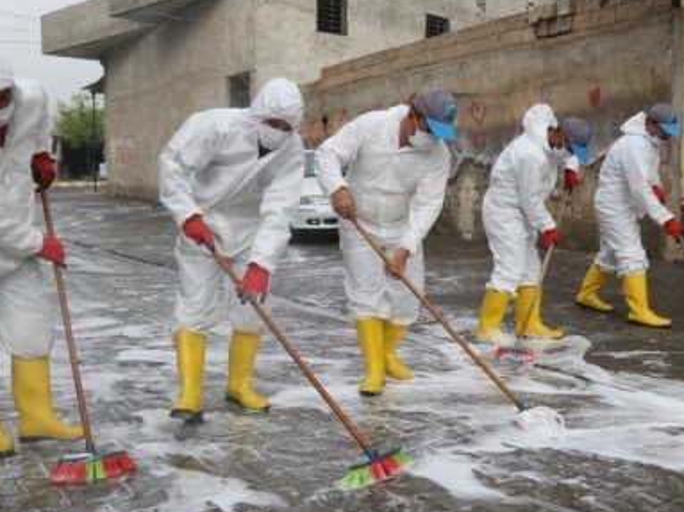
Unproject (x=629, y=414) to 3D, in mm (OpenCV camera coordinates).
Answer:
(1339, 740, 4326)

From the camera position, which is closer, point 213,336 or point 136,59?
point 213,336

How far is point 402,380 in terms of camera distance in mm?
5091

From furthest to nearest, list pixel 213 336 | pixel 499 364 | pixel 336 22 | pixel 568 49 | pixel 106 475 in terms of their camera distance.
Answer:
pixel 336 22
pixel 568 49
pixel 213 336
pixel 499 364
pixel 106 475

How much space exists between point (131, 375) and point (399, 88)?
33.3 feet

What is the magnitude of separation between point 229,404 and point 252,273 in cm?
89

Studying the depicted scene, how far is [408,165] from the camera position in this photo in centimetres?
507

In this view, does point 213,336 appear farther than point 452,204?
No

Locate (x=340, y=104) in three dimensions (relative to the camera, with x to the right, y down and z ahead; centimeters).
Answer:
(-3, -262, 1643)

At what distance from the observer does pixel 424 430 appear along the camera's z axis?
4.09 metres

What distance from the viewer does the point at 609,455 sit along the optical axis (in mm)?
3709

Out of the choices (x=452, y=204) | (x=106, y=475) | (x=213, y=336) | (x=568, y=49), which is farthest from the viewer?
(x=452, y=204)

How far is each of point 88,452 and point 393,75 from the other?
1193 cm

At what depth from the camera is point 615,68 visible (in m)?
10.4

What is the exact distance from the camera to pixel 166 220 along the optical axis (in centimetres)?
1812

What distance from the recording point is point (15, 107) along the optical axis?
150 inches

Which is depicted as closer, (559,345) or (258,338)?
(258,338)

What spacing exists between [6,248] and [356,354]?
2566 mm

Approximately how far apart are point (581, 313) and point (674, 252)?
270cm

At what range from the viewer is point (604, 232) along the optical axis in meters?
7.21

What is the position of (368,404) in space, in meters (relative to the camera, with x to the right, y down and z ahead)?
(0.13, 0.72, 4.57)

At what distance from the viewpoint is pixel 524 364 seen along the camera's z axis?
5442 mm

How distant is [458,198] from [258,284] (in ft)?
31.7
